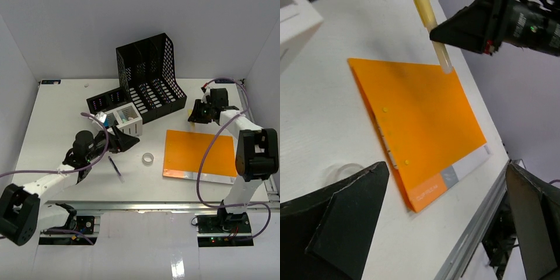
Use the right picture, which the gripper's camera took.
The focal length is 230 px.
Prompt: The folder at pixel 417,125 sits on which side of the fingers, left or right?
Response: left

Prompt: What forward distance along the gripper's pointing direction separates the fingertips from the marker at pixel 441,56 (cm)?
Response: 23.2

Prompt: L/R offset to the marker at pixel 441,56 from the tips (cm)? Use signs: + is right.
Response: -1.5

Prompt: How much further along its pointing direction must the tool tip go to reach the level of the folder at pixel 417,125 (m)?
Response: 0.196

